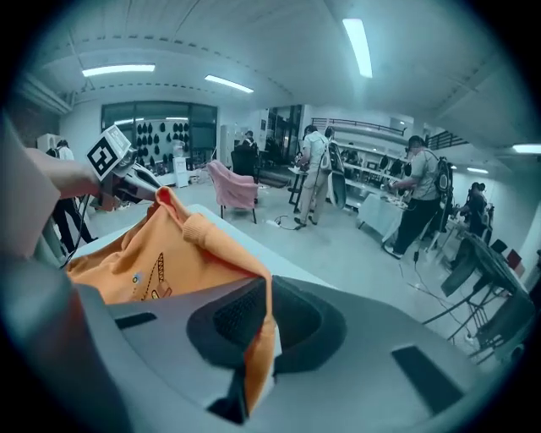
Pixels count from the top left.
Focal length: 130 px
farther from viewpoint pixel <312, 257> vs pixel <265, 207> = pixel <265, 207>
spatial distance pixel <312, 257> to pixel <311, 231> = 0.54 m
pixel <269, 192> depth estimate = 3.27 m
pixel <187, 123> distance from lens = 3.06 m
